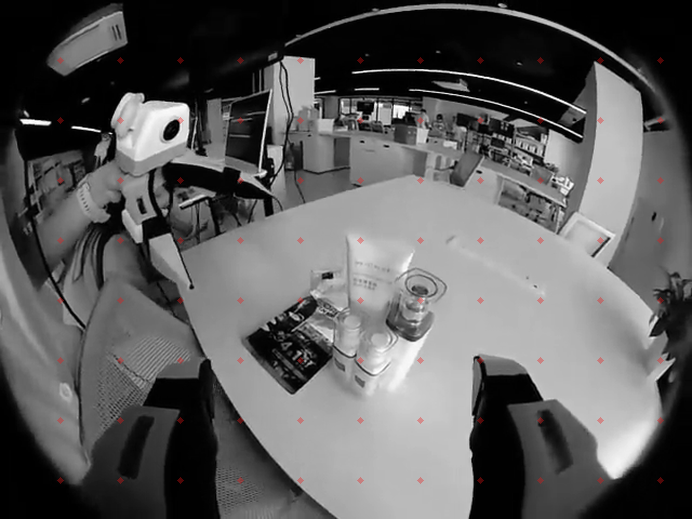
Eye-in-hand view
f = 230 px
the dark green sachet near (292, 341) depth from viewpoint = 30.3 centimetres
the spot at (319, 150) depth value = 335.3 centimetres
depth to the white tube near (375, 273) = 19.9 centimetres
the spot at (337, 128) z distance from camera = 363.5 centimetres
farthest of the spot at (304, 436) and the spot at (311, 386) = the spot at (311, 386)
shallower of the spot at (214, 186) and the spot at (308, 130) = the spot at (214, 186)
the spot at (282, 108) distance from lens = 339.0 centimetres
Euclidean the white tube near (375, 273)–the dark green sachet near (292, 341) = 17.9 centimetres
